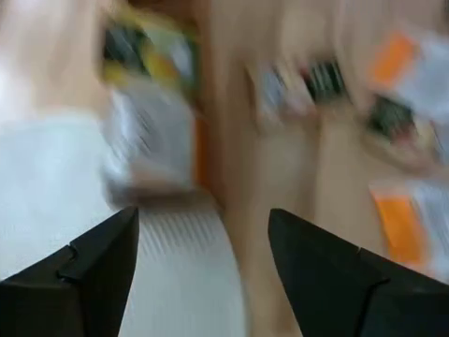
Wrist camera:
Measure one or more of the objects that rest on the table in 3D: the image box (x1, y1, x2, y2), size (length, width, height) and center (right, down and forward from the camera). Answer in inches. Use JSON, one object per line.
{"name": "small food packet", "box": [102, 79, 207, 203], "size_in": [3.4, 2.5, 3.2], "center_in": [-1.8, -0.6, 8.8]}

